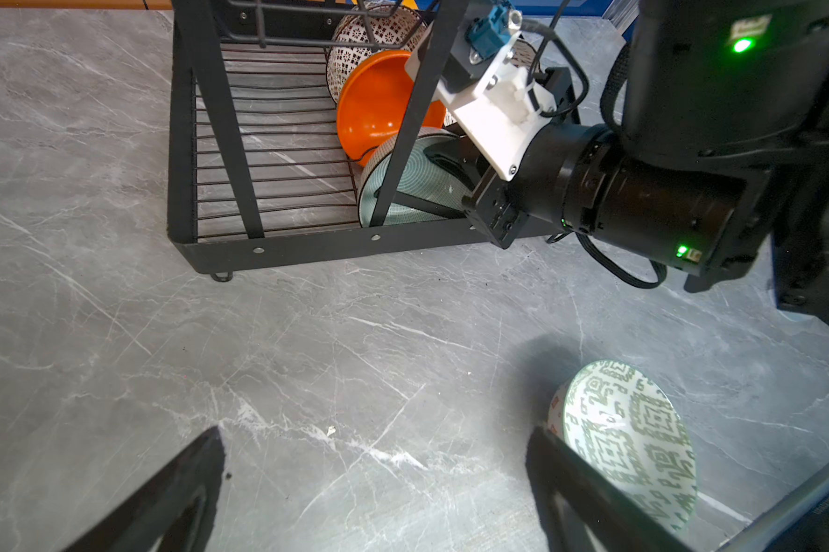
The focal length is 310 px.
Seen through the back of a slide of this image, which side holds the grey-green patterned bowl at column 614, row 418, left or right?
left

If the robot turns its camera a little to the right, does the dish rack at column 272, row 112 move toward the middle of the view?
no

